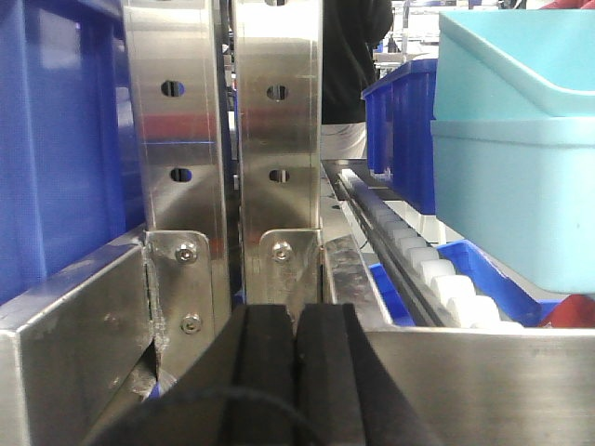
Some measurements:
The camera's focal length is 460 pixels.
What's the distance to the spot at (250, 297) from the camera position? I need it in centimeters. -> approx. 29.1 centimeters
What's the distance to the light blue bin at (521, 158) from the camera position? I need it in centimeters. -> approx. 28.2 centimeters
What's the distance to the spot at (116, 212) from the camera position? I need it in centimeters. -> approx. 31.9 centimeters
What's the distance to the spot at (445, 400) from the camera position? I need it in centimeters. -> approx. 18.4 centimeters
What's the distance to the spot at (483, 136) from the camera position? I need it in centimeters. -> approx. 33.2 centimeters
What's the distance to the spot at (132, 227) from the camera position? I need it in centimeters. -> approx. 33.6 centimeters
